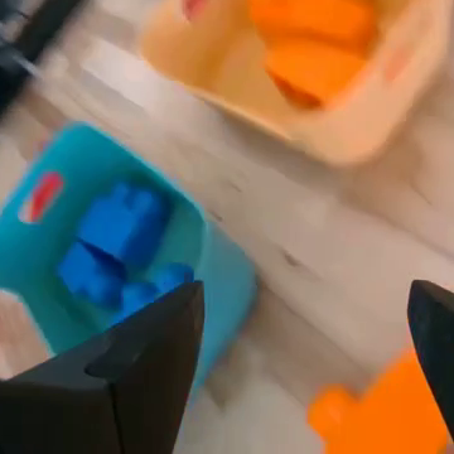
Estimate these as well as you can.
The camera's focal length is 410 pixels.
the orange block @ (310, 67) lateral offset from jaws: 0.016 meters to the right
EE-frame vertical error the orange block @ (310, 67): 0.062 meters up
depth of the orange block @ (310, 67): 0.271 meters
